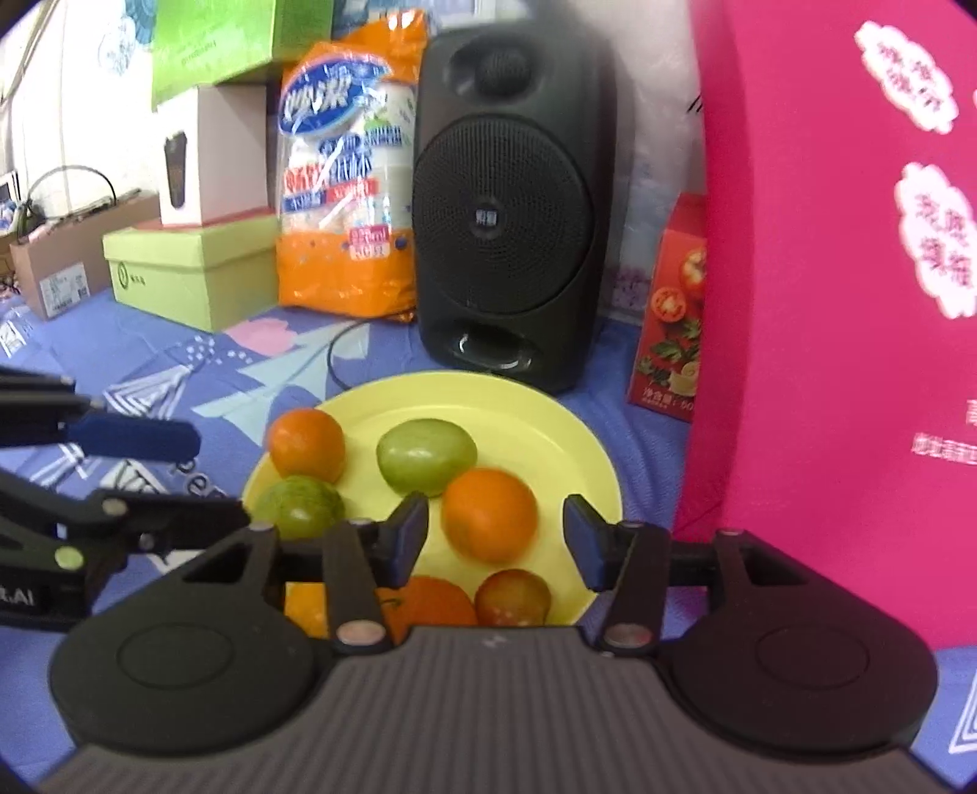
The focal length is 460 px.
the tangerine at pixel (490, 517) est. width (mm) = 41
viewer distance to the green fruit at pixel (419, 456) (mm) = 204
closer: the tangerine at pixel (490, 517) or the yellow plate = tangerine
